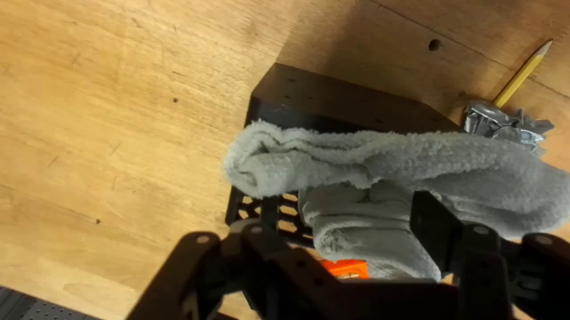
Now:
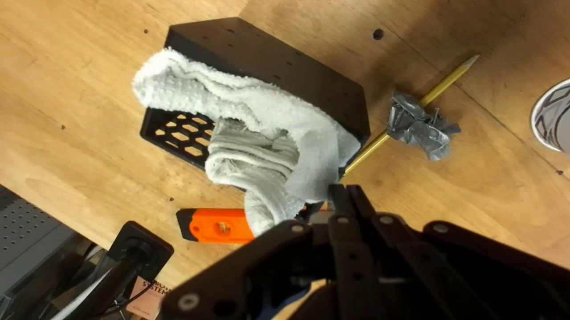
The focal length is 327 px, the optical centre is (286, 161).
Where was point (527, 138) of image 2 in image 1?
out of view
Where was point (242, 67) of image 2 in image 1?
[347, 121]
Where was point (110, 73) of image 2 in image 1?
[142, 152]
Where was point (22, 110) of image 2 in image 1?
[50, 213]
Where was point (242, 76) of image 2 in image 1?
[353, 132]
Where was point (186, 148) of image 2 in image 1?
[278, 225]
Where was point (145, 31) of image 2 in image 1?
[174, 100]
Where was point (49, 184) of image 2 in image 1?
[91, 285]
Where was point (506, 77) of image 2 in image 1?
out of view
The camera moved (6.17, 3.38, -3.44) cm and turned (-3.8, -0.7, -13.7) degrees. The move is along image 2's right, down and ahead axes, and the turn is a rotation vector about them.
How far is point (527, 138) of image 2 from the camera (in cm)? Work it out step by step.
Same point in image 1: out of view, so can't triangulate
Estimated depth ≈ 30.8 cm
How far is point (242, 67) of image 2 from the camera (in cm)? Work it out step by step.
Same point in image 1: (347, 121)
Lens distortion: small
With the camera's turn undone = (347, 121) rotated by (3.8, 0.7, 13.7) degrees = (362, 115)
Shift in x = 362 - 242 = 120 px
Pixels from centre = 362 - 286 = 76 px
Depth = (focal length * move right - pixels from centre * move ahead) / shift = (327 * 6.17 - 76 * (-3.44)) / 120 = (2017.59 - (-261.44)) / 120 = 2279.03 / 120 = 19.0 cm
